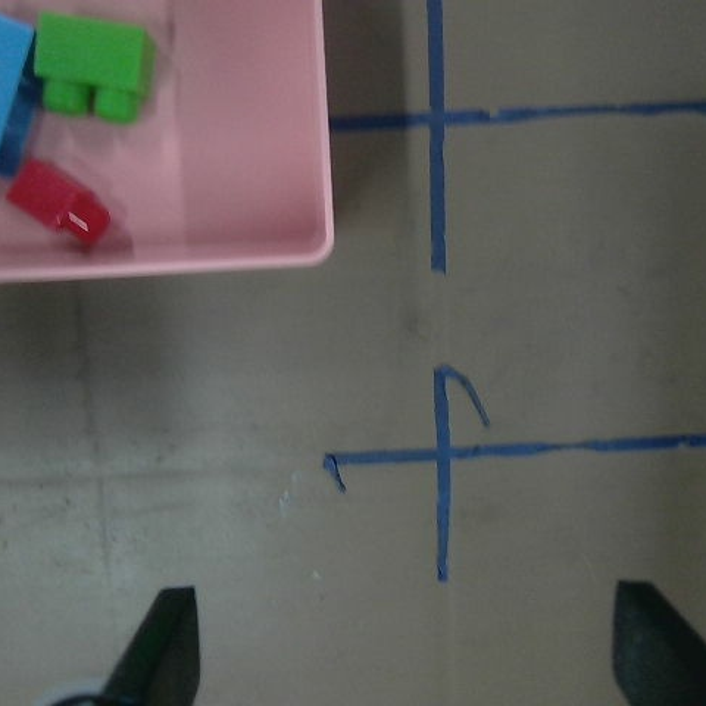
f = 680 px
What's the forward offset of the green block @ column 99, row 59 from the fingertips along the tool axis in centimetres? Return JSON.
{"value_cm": 27.4}
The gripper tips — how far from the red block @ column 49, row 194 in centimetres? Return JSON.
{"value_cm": 37.1}
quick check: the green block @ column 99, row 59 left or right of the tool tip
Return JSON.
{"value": "left"}
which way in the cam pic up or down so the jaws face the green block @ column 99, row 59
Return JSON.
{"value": "up"}
